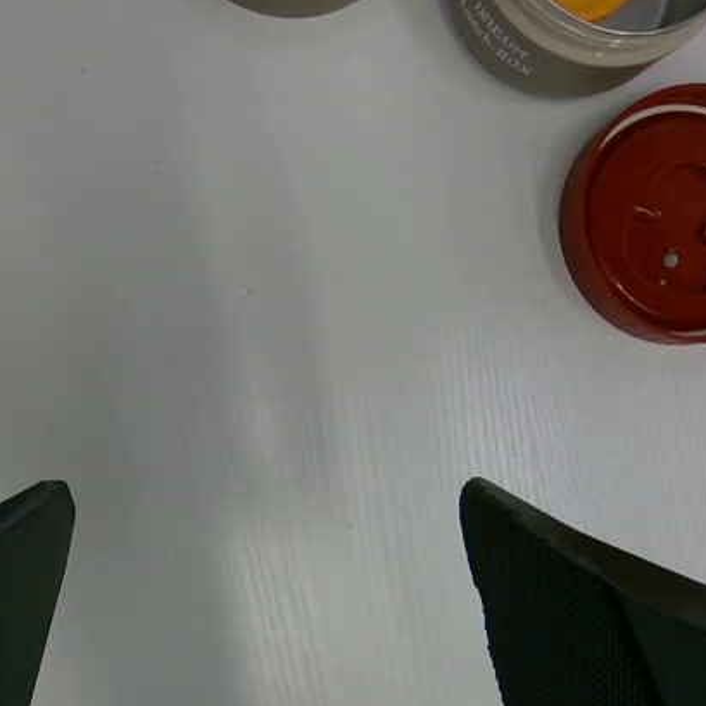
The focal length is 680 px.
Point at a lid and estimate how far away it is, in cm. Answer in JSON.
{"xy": [682, 194], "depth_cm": 30.9}
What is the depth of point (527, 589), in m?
0.112
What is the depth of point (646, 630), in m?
0.076
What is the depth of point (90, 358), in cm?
29.1
